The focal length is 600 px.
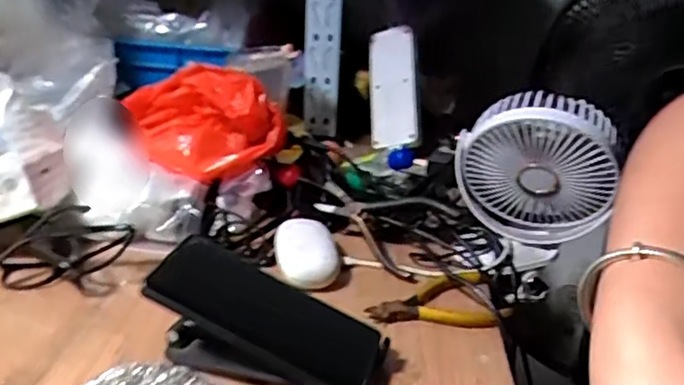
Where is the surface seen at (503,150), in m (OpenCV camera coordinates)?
(0.158, -0.041, 0.592)

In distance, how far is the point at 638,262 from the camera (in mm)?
226

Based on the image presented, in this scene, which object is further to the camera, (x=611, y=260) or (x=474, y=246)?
(x=474, y=246)

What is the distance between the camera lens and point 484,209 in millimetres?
672

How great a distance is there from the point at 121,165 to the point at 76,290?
18.0cm

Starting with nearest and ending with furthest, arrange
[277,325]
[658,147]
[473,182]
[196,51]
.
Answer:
1. [658,147]
2. [277,325]
3. [473,182]
4. [196,51]

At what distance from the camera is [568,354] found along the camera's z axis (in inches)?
58.48

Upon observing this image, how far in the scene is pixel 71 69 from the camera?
827mm

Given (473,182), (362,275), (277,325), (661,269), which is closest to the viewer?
(661,269)

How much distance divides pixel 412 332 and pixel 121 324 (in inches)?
9.18

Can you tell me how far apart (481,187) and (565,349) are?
3.254 ft

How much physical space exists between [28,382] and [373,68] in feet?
2.43

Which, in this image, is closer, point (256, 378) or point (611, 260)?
point (611, 260)

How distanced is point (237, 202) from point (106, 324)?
21.7 cm

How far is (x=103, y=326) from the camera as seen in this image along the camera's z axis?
0.48m

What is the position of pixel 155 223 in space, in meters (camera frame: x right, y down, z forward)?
(-0.186, 0.031, 0.603)

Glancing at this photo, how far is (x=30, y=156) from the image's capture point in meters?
0.54

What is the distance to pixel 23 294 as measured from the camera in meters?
0.52

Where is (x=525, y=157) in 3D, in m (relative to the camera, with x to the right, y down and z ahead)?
(0.177, -0.034, 0.585)

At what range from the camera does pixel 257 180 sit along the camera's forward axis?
2.124 ft

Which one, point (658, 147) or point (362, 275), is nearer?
point (658, 147)

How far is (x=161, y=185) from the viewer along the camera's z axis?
2.000 ft

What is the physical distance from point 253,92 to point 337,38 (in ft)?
0.84
